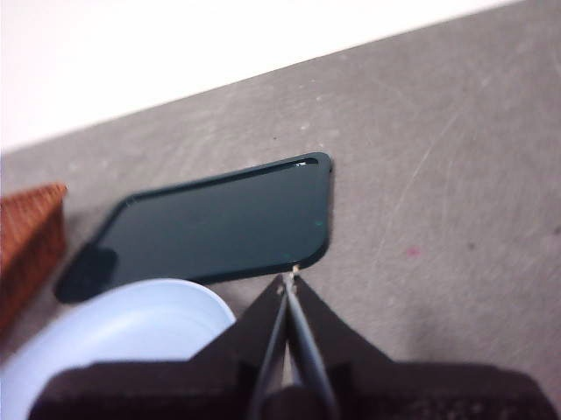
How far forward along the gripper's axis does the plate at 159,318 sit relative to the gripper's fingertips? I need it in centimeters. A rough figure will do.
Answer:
Roughly 15 cm
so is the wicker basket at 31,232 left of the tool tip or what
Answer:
Yes
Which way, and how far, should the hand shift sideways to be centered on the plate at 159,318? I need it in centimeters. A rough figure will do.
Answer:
10 cm left
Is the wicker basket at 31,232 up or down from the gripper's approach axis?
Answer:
Down
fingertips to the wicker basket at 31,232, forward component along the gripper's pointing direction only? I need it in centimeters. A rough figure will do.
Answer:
Roughly 23 cm
